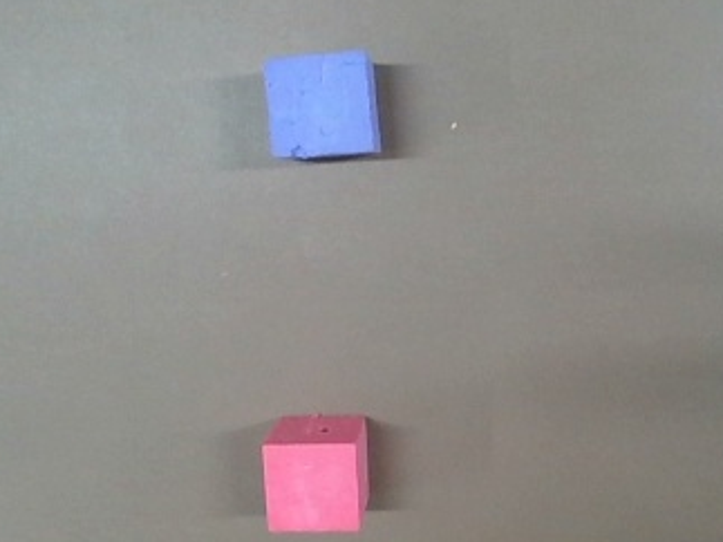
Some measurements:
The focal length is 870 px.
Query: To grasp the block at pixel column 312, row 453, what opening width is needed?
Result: 65 millimetres
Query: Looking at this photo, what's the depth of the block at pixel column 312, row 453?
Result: 551 millimetres
